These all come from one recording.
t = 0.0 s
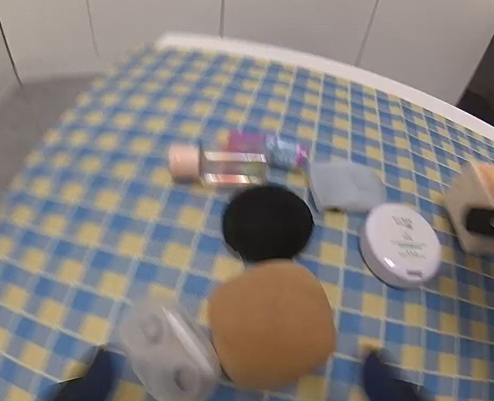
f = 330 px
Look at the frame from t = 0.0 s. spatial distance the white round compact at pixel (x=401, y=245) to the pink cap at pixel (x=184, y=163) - 14.0cm
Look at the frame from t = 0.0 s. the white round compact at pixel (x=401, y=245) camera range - 18.0cm
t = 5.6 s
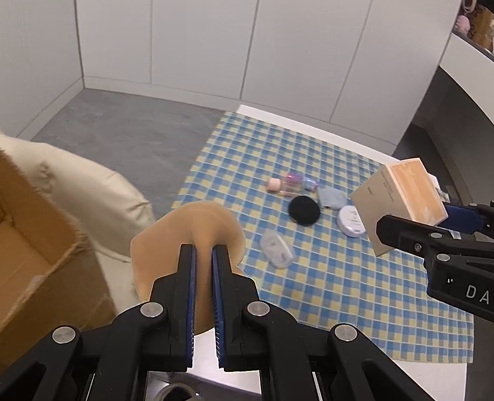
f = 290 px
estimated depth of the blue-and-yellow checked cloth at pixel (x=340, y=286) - 37.5cm
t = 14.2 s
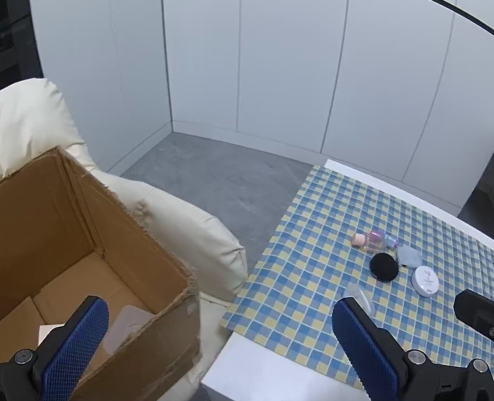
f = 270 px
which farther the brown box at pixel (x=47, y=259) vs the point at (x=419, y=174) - the point at (x=419, y=174)
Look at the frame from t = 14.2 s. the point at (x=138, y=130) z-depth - 126.6cm
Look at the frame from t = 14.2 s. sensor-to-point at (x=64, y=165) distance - 29.0cm
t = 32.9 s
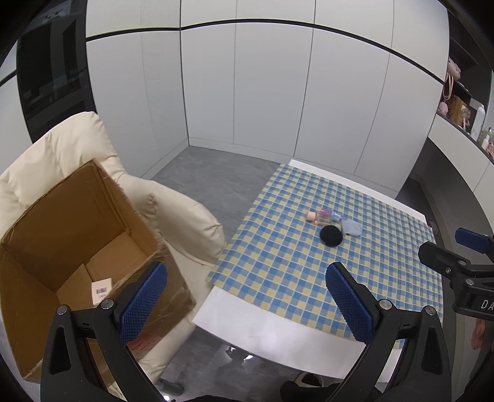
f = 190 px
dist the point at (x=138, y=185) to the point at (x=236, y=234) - 25.5cm
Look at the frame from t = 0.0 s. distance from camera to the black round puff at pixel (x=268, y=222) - 18.7cm
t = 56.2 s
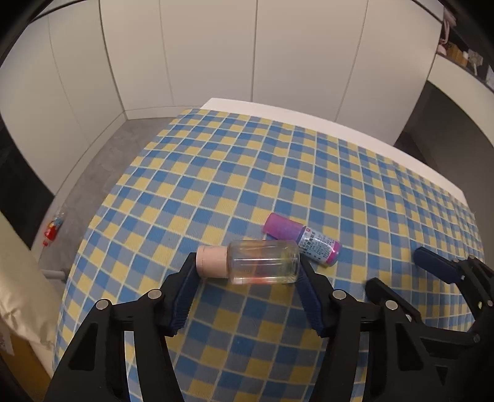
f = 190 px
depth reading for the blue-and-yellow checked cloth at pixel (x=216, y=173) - 16.3cm
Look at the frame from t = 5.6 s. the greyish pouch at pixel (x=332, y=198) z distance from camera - 46.7cm
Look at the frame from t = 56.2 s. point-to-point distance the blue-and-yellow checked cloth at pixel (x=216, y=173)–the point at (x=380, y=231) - 15.6cm
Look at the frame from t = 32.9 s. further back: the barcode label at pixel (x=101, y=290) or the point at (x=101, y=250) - the point at (x=101, y=250)
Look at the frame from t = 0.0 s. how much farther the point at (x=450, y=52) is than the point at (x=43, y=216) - 68.3cm
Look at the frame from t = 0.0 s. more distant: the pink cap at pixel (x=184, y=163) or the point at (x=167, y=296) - the pink cap at pixel (x=184, y=163)
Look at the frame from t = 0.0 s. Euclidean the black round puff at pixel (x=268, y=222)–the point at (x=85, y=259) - 10.8cm
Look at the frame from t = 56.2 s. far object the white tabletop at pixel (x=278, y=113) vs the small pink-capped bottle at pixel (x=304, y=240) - the white tabletop
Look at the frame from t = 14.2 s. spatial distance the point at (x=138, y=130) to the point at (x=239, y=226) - 73.3cm
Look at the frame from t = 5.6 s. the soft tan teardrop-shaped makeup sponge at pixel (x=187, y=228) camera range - 12.8cm
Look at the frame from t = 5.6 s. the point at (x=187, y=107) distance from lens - 134.3cm
